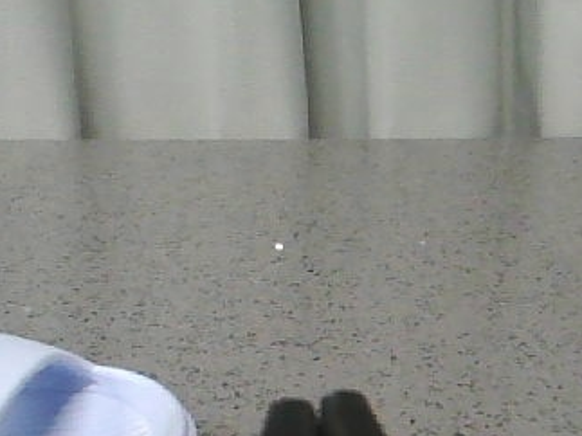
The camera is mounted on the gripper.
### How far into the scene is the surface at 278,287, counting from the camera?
400 millimeters

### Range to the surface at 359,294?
392 millimeters

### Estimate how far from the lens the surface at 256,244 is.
450 millimeters

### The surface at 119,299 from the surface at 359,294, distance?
106 millimeters

